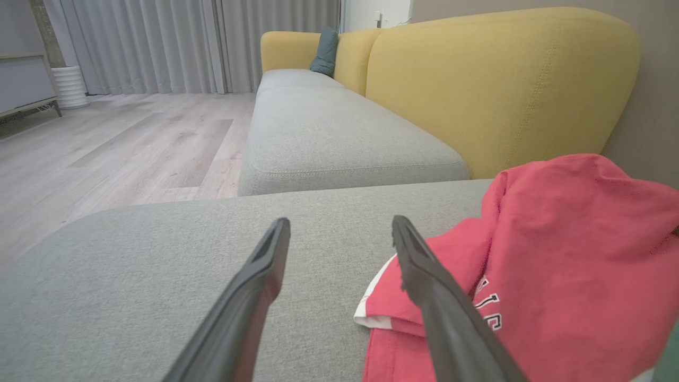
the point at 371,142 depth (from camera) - 64.2 centimetres
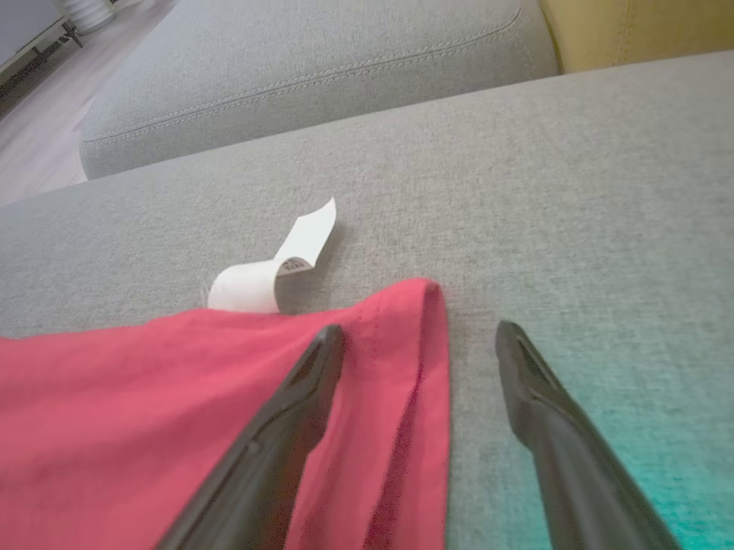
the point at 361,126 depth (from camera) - 21.6 centimetres
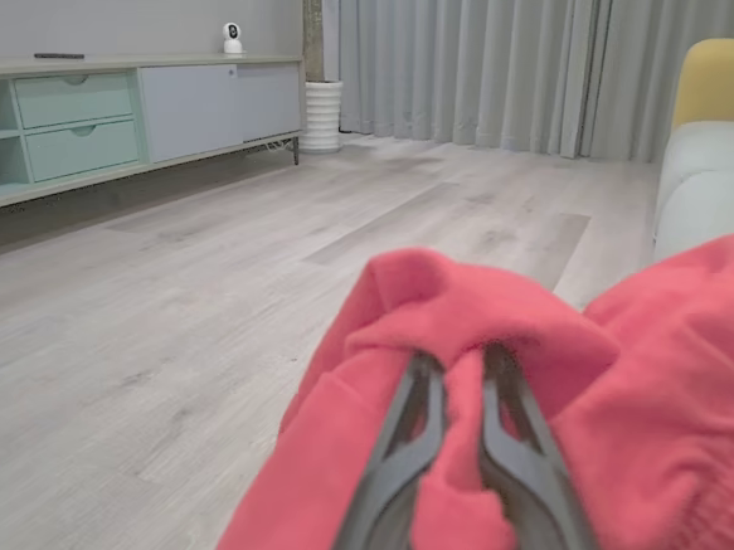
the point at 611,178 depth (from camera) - 298.3 centimetres
